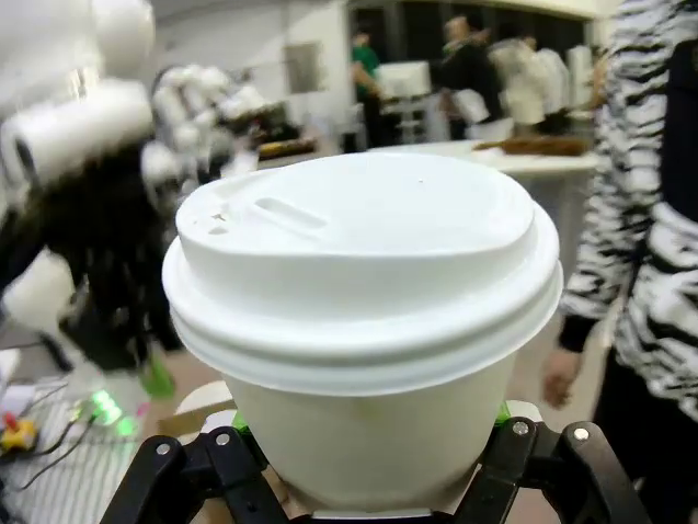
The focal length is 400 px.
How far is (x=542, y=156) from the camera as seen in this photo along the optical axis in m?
1.730

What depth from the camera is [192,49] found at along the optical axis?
484.8 cm

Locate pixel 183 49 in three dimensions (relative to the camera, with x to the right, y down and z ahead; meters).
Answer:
(-2.366, -3.056, 4.824)

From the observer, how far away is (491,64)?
257.7cm

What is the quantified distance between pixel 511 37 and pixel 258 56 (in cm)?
370.2

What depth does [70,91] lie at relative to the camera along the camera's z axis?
169mm

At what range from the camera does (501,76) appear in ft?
9.008

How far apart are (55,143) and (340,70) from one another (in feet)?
19.071

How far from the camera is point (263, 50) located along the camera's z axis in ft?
16.539

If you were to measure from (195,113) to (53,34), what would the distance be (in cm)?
207.3

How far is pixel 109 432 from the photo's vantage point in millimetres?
688

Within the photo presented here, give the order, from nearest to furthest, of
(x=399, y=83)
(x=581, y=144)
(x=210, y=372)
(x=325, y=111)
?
(x=210, y=372) < (x=581, y=144) < (x=399, y=83) < (x=325, y=111)

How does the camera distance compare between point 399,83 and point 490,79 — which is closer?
point 490,79

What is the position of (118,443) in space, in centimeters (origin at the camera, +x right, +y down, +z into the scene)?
(-47.8, 37.3, 67.0)

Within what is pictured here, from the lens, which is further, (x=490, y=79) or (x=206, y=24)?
(x=206, y=24)

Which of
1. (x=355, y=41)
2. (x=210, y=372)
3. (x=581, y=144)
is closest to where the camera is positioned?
(x=210, y=372)

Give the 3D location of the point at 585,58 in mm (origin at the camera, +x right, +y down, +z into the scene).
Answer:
(3901, -3385, 5159)

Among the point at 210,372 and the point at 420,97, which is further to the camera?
the point at 420,97

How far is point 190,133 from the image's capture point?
1.877 meters

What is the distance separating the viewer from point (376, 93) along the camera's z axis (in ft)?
12.601

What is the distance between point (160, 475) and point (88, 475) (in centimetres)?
79.8

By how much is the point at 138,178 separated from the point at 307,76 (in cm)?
572.0

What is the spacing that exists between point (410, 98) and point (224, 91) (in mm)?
3068
